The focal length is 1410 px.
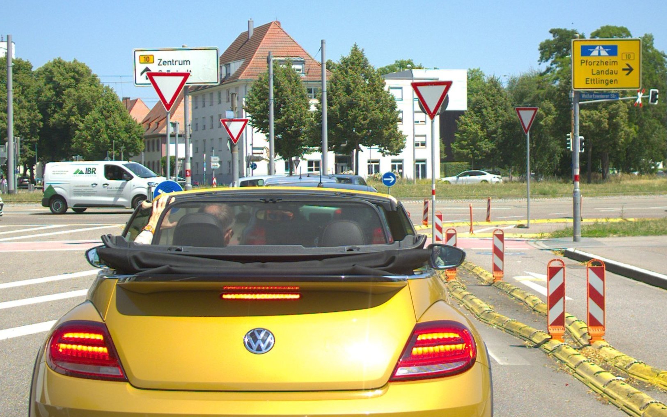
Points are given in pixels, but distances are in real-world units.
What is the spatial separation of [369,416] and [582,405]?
473 centimetres

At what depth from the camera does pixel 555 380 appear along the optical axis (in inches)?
412

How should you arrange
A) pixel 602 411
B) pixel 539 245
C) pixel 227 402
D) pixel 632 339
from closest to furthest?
pixel 227 402, pixel 602 411, pixel 632 339, pixel 539 245

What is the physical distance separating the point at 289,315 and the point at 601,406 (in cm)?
471

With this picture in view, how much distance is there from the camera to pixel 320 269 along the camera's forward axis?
537cm

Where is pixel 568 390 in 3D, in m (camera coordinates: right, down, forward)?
(1.67, 1.28, 10.01)

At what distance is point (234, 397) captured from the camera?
4.87m

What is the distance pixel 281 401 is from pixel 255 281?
53cm

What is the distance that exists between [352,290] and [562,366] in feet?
20.7

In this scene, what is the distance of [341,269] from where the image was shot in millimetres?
5384

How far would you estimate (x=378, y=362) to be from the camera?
5014 millimetres

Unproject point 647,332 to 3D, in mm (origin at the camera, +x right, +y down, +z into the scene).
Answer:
(3075, 1209, 13813)

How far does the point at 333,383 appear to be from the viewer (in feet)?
16.2

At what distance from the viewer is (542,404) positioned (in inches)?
368

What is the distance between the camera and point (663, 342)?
42.1ft

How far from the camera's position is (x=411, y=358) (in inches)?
199

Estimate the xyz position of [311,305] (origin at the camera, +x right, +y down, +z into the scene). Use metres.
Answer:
(-0.08, 0.36, 5.17)

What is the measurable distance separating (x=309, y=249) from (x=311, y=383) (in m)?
1.49

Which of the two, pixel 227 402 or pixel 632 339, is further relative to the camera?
pixel 632 339

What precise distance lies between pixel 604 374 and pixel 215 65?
831 inches

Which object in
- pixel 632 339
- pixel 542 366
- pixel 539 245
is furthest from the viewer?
pixel 539 245

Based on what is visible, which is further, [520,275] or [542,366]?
[520,275]
